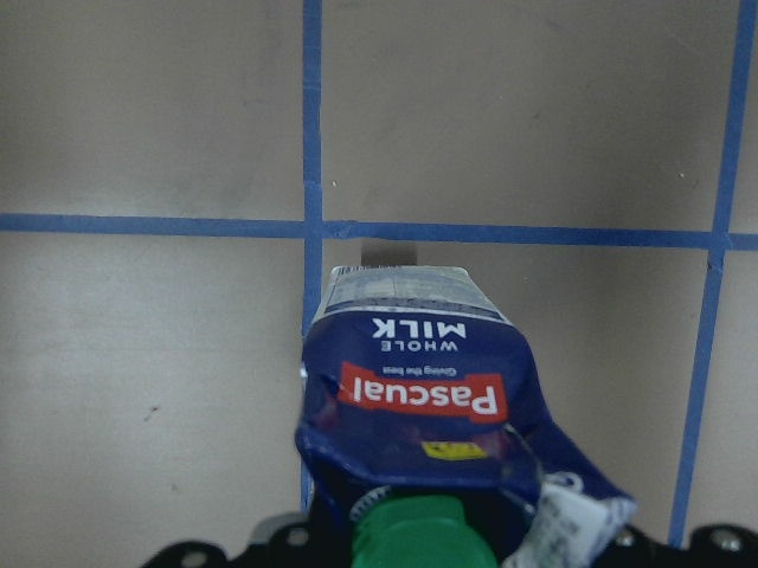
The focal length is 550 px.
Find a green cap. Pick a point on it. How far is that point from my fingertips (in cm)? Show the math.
Where the fingertips would meet: pixel (423, 486), depth ≈ 16.0 cm
Green cap: pixel (422, 531), depth ≈ 11.0 cm
Ahead = object depth - fingertip depth = 11.0 - 16.0 = -5.0 cm
Right of the fingertips ≈ -0.4 cm
Down from the fingertips ≈ -0.9 cm
Straight-line distance = √(ahead² + right² + down²) = √((-5.0)² + (-0.4)² + (-0.9)²) = 5.1 cm
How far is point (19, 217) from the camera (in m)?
0.306
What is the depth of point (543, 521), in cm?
11.4
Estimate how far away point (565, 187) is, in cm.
31.4
